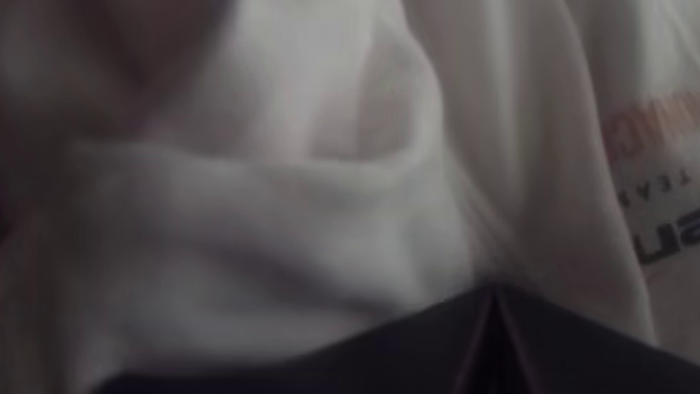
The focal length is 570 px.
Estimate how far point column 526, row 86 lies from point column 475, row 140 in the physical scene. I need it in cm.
1.5 centimeters
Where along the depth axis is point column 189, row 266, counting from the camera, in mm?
81 millimeters
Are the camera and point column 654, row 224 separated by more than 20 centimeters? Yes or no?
No
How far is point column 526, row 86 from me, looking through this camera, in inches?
4.2 inches
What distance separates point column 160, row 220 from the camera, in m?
0.080 meters
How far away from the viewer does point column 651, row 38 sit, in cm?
10.1 centimeters
